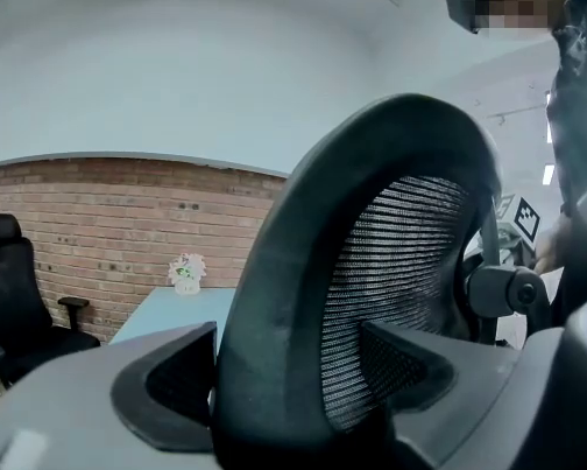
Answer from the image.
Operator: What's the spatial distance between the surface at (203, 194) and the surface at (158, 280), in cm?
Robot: 55.2 cm
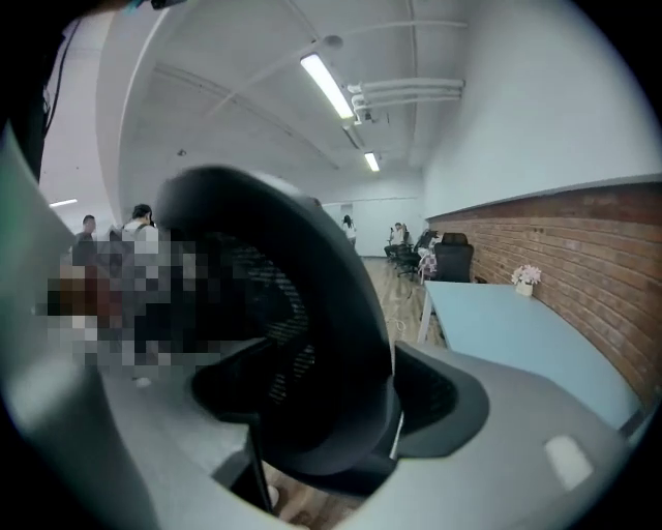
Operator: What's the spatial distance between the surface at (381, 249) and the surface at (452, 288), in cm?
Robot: 444.6 cm
